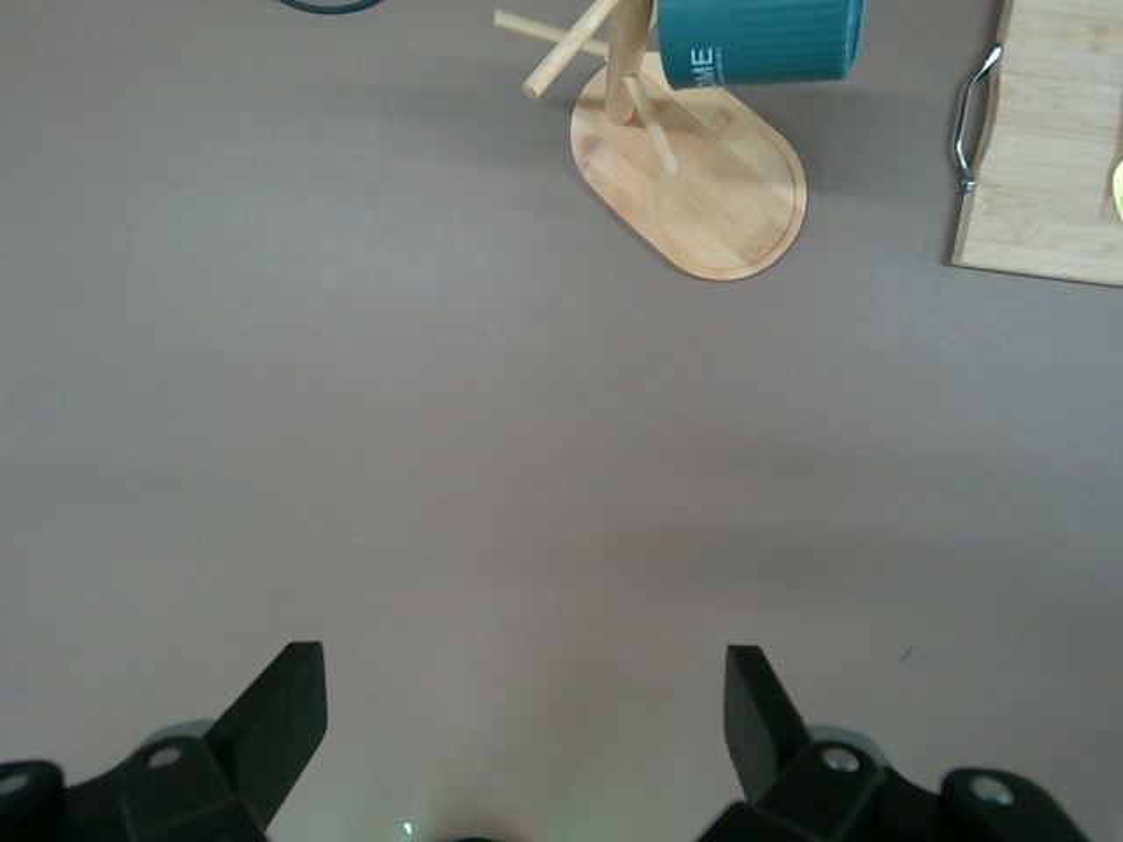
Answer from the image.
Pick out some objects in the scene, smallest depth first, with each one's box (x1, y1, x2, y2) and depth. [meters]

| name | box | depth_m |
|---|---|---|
| dark teal round object | [658, 0, 865, 88] | 0.354 |
| wooden cutting board | [953, 0, 1123, 286] | 0.560 |
| wooden mug rack | [495, 0, 807, 281] | 0.577 |

